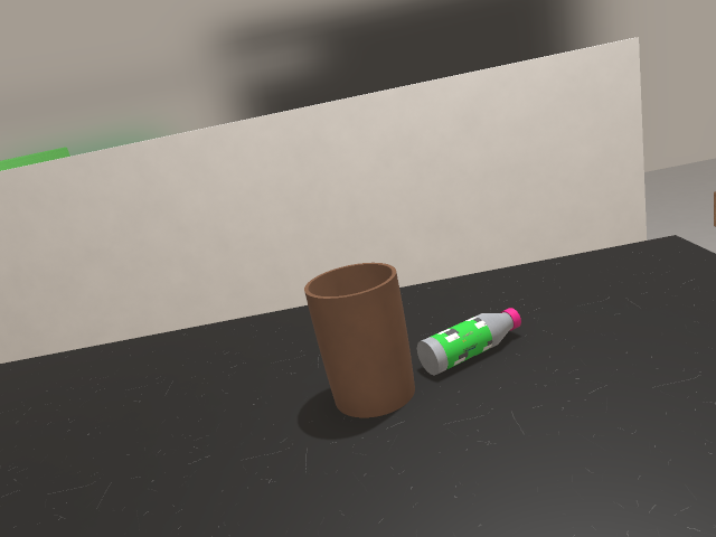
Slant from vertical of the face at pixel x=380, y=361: 2°
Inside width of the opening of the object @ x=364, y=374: 11 cm
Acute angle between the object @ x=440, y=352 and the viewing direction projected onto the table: 65°
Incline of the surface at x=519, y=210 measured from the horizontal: 90°
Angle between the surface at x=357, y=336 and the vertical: 1°
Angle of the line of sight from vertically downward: 72°
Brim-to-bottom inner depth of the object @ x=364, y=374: 16 cm
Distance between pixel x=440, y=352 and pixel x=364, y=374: 12 cm
